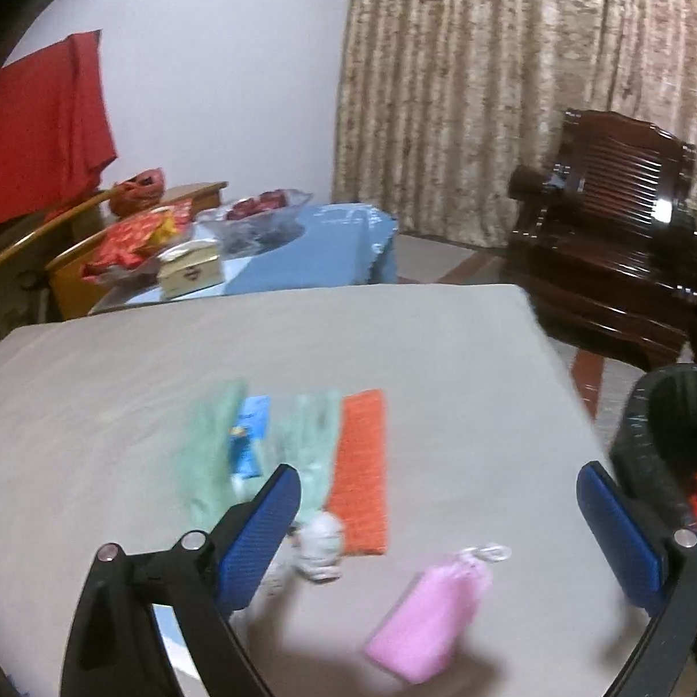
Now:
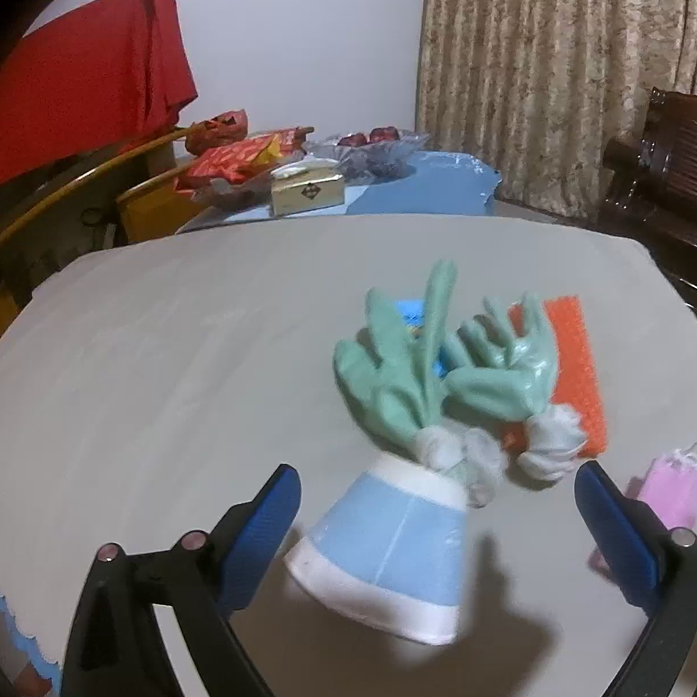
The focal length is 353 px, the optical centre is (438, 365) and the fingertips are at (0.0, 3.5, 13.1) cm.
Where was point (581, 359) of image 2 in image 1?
[368, 461]
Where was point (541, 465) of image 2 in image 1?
[306, 568]
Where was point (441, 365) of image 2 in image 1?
[251, 468]
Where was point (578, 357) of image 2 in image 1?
[364, 459]
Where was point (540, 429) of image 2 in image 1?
[301, 539]
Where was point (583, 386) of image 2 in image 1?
[362, 491]
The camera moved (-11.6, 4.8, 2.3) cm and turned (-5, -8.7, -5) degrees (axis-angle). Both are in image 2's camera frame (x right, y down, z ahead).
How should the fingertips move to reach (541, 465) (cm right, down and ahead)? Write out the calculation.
In image 1: (306, 568)
Lens distortion: too large to triangulate
Depth: about 17.3 cm
Right of the camera: about 5.4 cm
Down from the camera: about 5.2 cm
From the fingertips = (right, down, depth) - fingertips = (5.4, 5.2, 17.3) - (0.0, 3.5, 13.1) = (5.4, 1.7, 4.2) cm
If I closed now, would that point be between the fingertips? no
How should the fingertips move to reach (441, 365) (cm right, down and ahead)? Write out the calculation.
In image 1: (251, 468)
Lens distortion: too large to triangulate
Depth: about 24.4 cm
Right of the camera = (x - centre x) * depth / focal length = (441 - 438) * 24.4 / 353 = 0.2 cm
Down from the camera = (y - centre y) * depth / focal length = (365 - 365) * 24.4 / 353 = 0.0 cm
From the fingertips = (right, down, depth) - fingertips = (0.2, 0.0, 24.4) - (0.0, 3.5, 13.1) = (0.2, -3.5, 11.3) cm
If I closed now, would that point be between the fingertips? no
